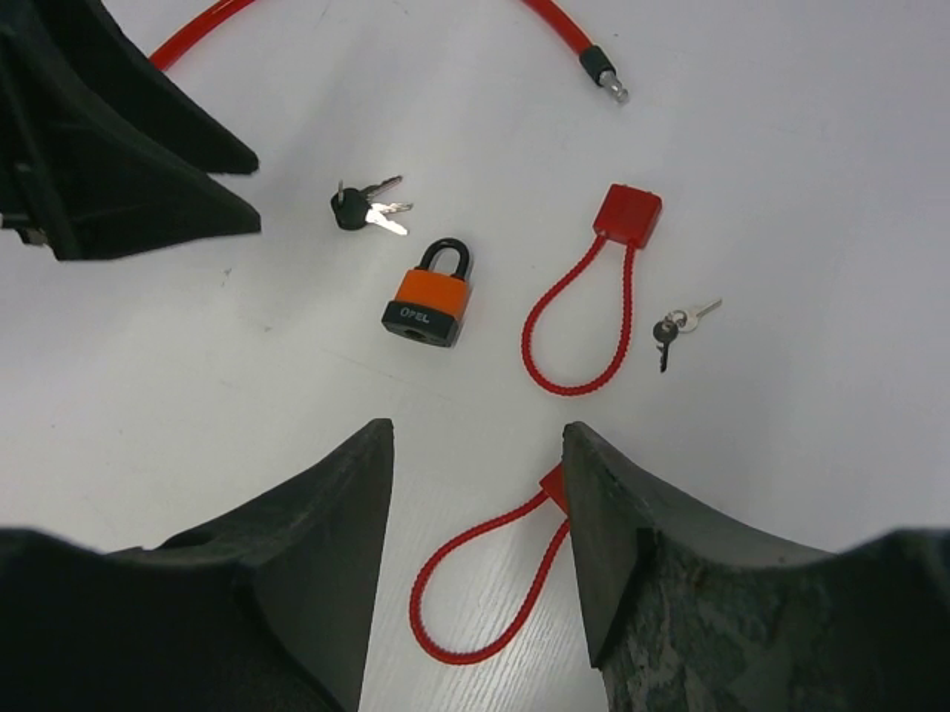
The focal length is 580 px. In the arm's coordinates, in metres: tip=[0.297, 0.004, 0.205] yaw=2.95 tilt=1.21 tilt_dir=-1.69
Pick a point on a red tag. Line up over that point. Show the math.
Red tag: pixel (628, 215)
Spot straight below the gripper: (546, 506)
Gap right in the image ≈ 0.060 m
Gap up in the image ≈ 0.170 m
Image right, in the arm's axes = (cos(yaw), sin(yaw)) = (cos(2.95), sin(2.95)) = (-0.982, 0.190)
Image up, in the arm's axes = (-sin(yaw), cos(yaw)) = (-0.190, -0.982)
Move = gap right · image right + gap up · image up = 0.060 · (-0.982, 0.190) + 0.170 · (-0.190, -0.982) = (-0.091, -0.156) m
New position = tip + move = (0.297, 0.004) + (-0.091, -0.156) = (0.206, -0.152) m
Length of the move = √((-0.091)² + (-0.156)²) = 0.181 m
Already lined up (within 0.02 m)? 0.181 ≥ 0.02, so no
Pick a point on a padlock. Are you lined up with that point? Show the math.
Padlock: pixel (431, 303)
Spot straight below the gripper: (546, 506)
Gap right in the image ≈ -0.063 m
Gap up in the image ≈ 0.122 m
Image right, in the arm's axes = (cos(yaw), sin(yaw)) = (cos(2.95), sin(2.95)) = (-0.982, 0.190)
Image up, in the arm's axes = (-sin(yaw), cos(yaw)) = (-0.190, -0.982)
Move = gap right · image right + gap up · image up = -0.063 · (-0.982, 0.190) + 0.122 · (-0.190, -0.982) = (0.039, -0.132) m
New position = tip + move = (0.297, 0.004) + (0.039, -0.132) = (0.336, -0.128) m
Length of the move = √(0.039² + (-0.132)²) = 0.138 m
Lined up (within 0.02 m)? 0.138 ≥ 0.02, so no
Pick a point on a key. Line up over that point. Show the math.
Key: pixel (354, 208)
Spot straight below the gripper: (546, 506)
Gap right in the image ≈ -0.123 m
Gap up in the image ≈ 0.201 m
Image right, in the arm's axes = (cos(yaw), sin(yaw)) = (cos(2.95), sin(2.95)) = (-0.982, 0.190)
Image up, in the arm's axes = (-sin(yaw), cos(yaw)) = (-0.190, -0.982)
Move = gap right · image right + gap up · image up = -0.123 · (-0.982, 0.190) + 0.201 · (-0.190, -0.982) = (0.083, -0.221) m
New position = tip + move = (0.297, 0.004) + (0.083, -0.221) = (0.380, -0.217) m
Length of the move = √(0.083² + (-0.221)²) = 0.236 m
Already lined up (within 0.02 m)? 0.236 ≥ 0.02, so no
